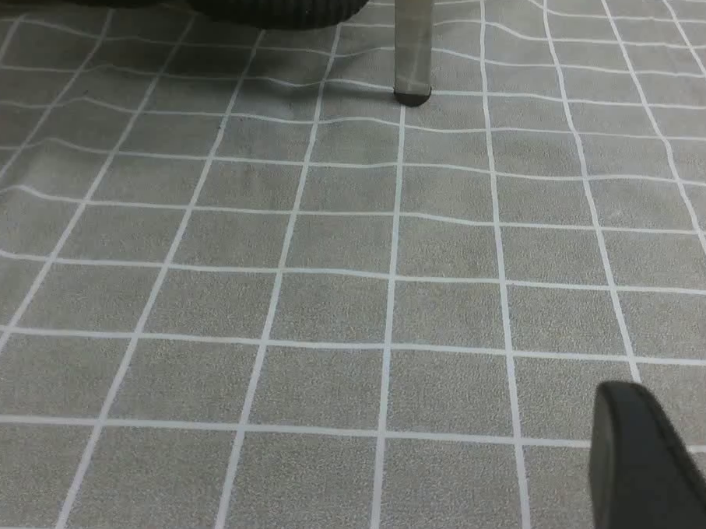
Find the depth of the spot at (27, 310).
Maybe 22.9 inches.
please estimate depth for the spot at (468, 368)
Roughly 21.1 inches.
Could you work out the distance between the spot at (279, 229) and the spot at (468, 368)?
Straight line: 8.9 inches.
